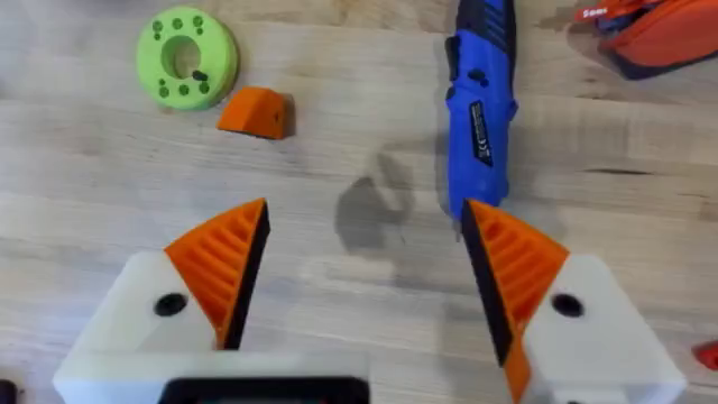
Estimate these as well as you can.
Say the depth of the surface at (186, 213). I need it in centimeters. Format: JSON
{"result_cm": 39.1}
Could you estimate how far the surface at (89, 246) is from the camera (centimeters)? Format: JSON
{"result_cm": 40.5}
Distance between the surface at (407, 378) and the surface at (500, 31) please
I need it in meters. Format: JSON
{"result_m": 0.307}
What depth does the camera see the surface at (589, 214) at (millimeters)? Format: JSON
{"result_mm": 349}
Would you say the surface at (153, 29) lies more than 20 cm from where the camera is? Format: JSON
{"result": true}
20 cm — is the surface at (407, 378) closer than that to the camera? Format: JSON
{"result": false}
